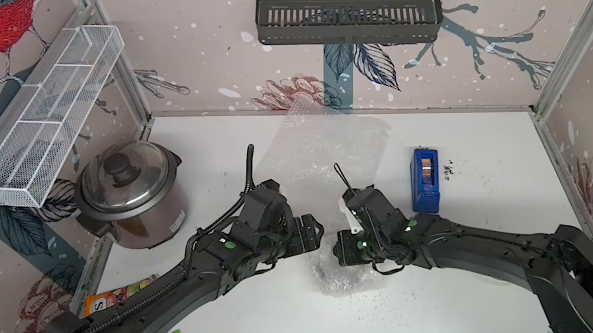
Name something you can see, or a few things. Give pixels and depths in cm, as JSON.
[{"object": "black hanging wire basket", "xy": [307, 16], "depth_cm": 108.3}, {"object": "steel rice cooker", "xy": [130, 193], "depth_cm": 86.6}]
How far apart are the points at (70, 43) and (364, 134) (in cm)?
74.2
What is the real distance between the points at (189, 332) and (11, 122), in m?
0.52
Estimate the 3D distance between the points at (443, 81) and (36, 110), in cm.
99.5
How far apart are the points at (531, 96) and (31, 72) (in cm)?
125.9
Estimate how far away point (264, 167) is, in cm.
111.6
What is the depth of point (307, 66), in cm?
115.9
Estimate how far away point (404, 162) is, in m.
1.12
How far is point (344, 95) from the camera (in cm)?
124.3
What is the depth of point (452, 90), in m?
1.23
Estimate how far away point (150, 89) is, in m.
1.22
